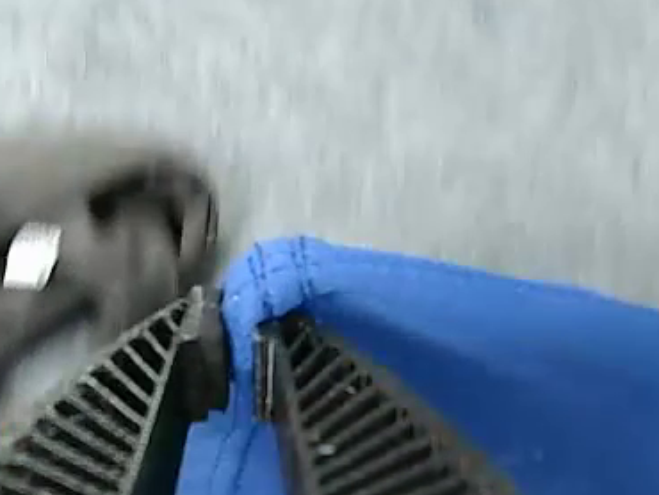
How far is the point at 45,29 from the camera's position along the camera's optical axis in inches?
12.89

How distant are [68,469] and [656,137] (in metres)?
0.28

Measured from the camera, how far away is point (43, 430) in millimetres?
96

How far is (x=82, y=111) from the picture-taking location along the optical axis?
0.31 metres

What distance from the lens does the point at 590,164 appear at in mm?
314

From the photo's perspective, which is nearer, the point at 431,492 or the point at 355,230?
the point at 431,492

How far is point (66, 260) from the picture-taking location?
278mm

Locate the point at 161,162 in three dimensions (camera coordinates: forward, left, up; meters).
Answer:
(0.297, 0.063, 0.032)

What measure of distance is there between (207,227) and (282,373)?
0.19 meters

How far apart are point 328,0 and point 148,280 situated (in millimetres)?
147

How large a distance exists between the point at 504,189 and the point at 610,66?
7.4 centimetres

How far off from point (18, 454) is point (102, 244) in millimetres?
195

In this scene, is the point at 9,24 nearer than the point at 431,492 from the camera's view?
No

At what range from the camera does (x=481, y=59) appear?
0.33 metres

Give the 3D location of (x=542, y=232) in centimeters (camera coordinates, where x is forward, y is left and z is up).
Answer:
(30.3, -7.7, 0.6)

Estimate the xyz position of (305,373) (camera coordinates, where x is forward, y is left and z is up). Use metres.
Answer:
(0.112, 0.003, -0.017)

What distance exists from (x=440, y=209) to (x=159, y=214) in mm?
104

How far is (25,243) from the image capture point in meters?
0.28

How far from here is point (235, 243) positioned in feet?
0.97

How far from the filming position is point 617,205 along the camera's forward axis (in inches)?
12.19

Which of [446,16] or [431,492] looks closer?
[431,492]
